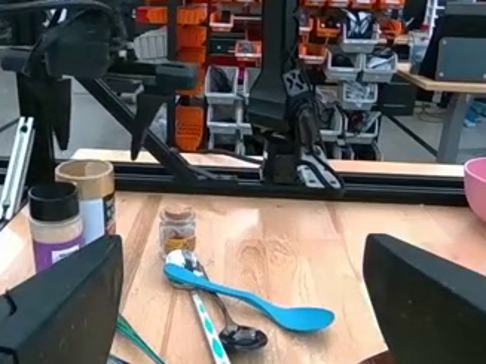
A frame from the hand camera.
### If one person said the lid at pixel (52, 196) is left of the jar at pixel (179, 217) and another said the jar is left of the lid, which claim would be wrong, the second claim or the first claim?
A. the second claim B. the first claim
A.

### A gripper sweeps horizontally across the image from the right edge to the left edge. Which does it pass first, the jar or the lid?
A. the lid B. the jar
B.

